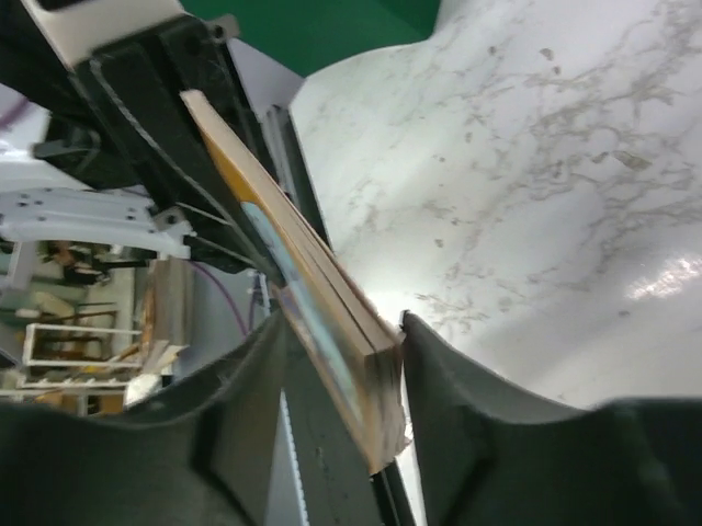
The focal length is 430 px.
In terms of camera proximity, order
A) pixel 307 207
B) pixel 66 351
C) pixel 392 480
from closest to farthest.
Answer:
pixel 392 480 < pixel 307 207 < pixel 66 351

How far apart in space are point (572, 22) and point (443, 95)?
13.1cm

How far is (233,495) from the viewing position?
0.081 m

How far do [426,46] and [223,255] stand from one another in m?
0.338

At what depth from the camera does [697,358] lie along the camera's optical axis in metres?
0.244

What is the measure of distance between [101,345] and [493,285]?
430.3cm

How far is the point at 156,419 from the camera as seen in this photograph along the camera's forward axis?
2.58 inches

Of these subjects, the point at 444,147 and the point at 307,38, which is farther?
the point at 307,38

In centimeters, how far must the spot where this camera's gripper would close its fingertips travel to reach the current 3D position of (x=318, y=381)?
38.1

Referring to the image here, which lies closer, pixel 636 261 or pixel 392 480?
pixel 636 261

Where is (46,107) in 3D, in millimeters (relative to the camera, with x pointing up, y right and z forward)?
(101, -195, 274)

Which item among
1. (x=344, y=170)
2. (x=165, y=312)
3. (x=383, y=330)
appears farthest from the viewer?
(x=165, y=312)

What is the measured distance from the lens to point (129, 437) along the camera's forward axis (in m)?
0.045

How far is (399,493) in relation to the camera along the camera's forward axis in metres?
0.394

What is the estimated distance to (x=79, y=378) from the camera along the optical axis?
3.492 m

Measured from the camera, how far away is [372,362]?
0.113 meters

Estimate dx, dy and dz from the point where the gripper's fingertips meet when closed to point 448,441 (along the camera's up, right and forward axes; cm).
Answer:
(-1.3, 2.1, -6.7)

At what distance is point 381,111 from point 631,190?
310mm

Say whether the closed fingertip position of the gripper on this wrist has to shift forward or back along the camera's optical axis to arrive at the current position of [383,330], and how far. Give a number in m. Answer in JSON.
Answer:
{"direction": "back", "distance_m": 0.034}

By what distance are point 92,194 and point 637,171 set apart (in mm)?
520

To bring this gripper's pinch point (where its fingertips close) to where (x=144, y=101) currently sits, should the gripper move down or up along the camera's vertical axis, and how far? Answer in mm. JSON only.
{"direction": "up", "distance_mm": 92}

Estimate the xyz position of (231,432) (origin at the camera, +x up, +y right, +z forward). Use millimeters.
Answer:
(-32, -22, 80)

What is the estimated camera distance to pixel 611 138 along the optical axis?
304mm

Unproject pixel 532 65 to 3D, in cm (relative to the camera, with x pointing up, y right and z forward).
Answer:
(17.2, 15.8, 36.7)

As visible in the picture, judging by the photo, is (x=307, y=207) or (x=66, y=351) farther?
(x=66, y=351)

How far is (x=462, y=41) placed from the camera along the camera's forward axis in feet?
1.436

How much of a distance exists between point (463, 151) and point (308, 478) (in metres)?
0.393
